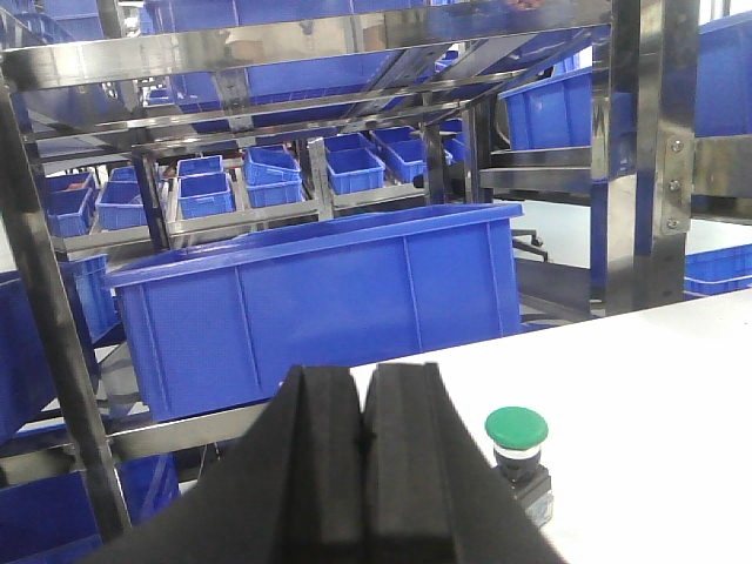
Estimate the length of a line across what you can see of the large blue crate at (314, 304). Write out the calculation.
Physical size ~ 44.2 cm
Opposite edges: (129, 346), (514, 259)
Size in pixels = sqrt((514 - 129)**2 + (346 - 259)**2) = 395 px
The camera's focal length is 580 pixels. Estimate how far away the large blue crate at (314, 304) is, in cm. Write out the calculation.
Distance from the camera = focal length * physical size / size in pixels = 580 * 44.2 / 395 = 64.9 cm
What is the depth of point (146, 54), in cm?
55.0
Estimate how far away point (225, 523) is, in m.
0.068
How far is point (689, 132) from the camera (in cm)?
70.8
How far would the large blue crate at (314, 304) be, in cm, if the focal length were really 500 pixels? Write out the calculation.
Distance from the camera = focal length * physical size / size in pixels = 500 * 44.2 / 395 = 55.9 cm
